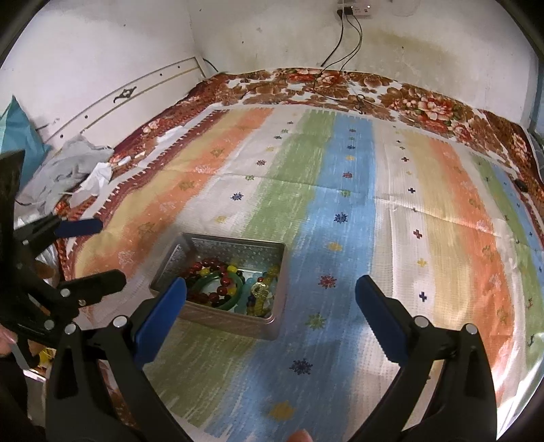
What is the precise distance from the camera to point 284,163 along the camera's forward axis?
17.76 inches

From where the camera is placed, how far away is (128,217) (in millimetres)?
373

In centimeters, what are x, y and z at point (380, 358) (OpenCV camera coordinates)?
(12.0, 15.3, 17.0)

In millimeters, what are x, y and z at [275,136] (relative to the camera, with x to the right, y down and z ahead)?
(11, -227, 540)

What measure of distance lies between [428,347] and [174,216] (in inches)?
15.90

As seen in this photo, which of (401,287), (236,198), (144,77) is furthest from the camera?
(144,77)

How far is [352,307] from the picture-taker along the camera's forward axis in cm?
22.6

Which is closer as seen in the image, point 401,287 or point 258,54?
point 401,287

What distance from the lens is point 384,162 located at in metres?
0.42

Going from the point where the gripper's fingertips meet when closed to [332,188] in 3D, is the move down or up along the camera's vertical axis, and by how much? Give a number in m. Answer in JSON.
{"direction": "up", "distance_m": 0.096}

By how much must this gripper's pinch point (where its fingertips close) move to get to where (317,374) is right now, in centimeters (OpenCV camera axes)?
(4.6, 12.3, 3.9)

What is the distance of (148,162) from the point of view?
0.54 m

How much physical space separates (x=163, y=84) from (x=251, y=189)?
1.01 meters

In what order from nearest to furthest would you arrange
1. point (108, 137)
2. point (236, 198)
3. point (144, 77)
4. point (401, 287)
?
point (401, 287) < point (236, 198) < point (108, 137) < point (144, 77)

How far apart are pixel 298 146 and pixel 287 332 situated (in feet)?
1.37

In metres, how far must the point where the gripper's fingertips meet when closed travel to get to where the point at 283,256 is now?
0.09

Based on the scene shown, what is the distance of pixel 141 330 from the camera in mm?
61

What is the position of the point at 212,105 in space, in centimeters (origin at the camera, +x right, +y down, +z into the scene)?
(-26.7, -51.2, 80.7)

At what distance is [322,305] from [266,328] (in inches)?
3.39

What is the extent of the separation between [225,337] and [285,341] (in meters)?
0.07

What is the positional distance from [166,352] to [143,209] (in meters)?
0.30

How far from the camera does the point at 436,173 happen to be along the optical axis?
39.2 centimetres

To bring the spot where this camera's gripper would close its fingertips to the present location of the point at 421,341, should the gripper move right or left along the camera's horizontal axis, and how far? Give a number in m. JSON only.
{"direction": "right", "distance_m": 0.053}

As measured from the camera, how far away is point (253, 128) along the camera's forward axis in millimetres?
590

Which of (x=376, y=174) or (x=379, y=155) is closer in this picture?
(x=376, y=174)

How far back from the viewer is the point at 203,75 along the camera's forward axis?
107.3cm

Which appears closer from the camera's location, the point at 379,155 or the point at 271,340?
the point at 271,340
